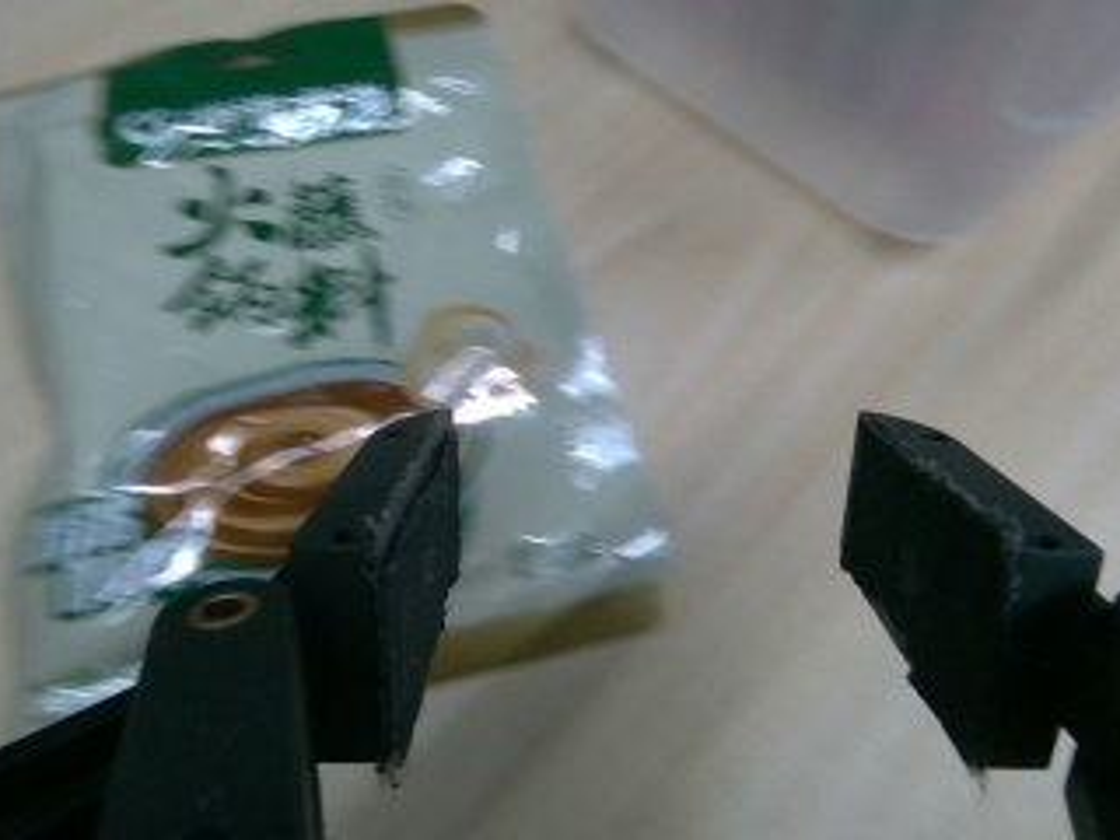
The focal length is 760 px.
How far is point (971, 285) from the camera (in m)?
0.188
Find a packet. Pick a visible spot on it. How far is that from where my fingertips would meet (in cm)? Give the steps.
Where the fingertips would meet: pixel (653, 471), depth ≈ 11.4 cm
Packet: pixel (292, 281), depth ≈ 17.0 cm
Forward = object depth − fingertip depth = 17.0 − 11.4 = 5.6 cm
Right of the fingertips ≈ -7.6 cm
Down from the fingertips ≈ -3.9 cm
Distance = √(forward² + right² + down²) = √(5.6² + (-7.6)² + (-3.9)²) = 10.2 cm
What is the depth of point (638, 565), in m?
0.156
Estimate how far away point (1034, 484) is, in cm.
16.8
